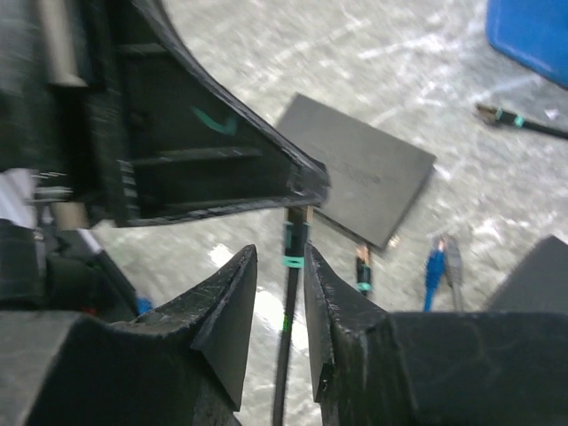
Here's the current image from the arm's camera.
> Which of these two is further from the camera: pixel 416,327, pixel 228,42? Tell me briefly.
Pixel 228,42.
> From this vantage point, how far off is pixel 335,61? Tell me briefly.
It's about 39.8 cm away.
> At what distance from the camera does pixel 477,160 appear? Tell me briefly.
I'd say 33.1 cm.
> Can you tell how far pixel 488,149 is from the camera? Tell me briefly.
That's 33.1 cm.
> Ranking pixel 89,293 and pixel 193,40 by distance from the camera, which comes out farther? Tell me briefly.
Pixel 193,40, it's more distant.
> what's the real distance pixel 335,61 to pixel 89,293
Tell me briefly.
My estimate is 37.8 cm.
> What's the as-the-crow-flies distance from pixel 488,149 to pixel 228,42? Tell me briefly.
Roughly 33.2 cm.
